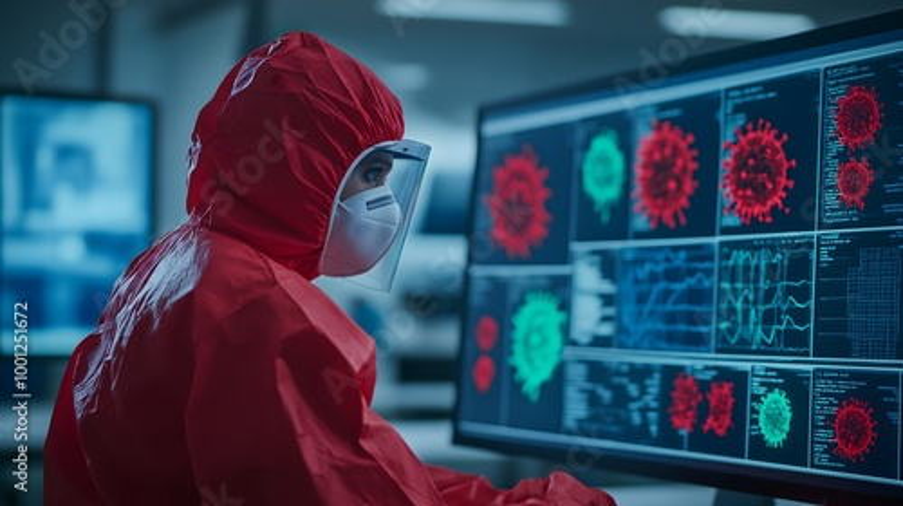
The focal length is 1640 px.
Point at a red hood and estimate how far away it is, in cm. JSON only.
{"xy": [286, 145], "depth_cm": 206.5}
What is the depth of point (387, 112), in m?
2.17
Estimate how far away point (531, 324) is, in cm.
245.5
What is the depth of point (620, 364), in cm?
228.0
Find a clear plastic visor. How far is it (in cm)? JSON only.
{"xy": [401, 192], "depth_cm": 235.4}
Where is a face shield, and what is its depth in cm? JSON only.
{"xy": [374, 214], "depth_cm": 224.6}
